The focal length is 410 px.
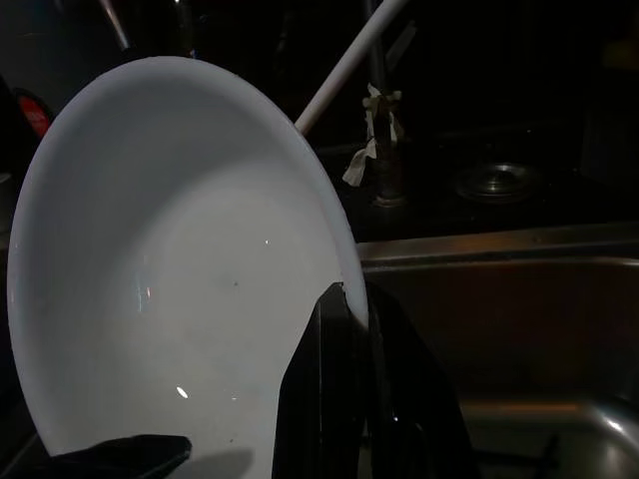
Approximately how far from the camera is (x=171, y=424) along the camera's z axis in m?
0.143

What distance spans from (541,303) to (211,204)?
34.2 centimetres

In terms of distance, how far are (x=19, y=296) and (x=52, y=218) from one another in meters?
0.032

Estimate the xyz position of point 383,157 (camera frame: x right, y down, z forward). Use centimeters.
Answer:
(5.9, -6.8, 36.6)

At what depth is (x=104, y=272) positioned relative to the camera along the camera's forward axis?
155 millimetres

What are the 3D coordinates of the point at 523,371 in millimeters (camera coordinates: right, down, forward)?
(210, 145, 410)

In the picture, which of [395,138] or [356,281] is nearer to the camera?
[356,281]

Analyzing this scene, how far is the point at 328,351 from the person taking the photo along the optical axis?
0.074 meters

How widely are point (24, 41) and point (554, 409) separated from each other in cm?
58.0

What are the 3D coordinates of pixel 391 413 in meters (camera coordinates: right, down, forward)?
(0.011, 0.029, 0.063)

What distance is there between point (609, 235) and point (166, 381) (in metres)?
0.371

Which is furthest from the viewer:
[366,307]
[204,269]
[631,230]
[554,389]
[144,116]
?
[554,389]

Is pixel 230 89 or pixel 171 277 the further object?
pixel 171 277

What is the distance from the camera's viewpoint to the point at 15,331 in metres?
0.145

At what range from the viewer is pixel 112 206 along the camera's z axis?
0.148 m

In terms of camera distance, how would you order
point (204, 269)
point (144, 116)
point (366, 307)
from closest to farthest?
1. point (366, 307)
2. point (144, 116)
3. point (204, 269)

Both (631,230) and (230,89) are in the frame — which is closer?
(230,89)

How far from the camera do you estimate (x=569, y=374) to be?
0.399 meters

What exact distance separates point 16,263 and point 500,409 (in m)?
0.453

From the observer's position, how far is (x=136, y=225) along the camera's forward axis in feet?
0.502

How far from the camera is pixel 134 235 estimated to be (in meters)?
0.154

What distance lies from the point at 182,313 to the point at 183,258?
2.1 cm

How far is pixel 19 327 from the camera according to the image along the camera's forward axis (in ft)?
0.475
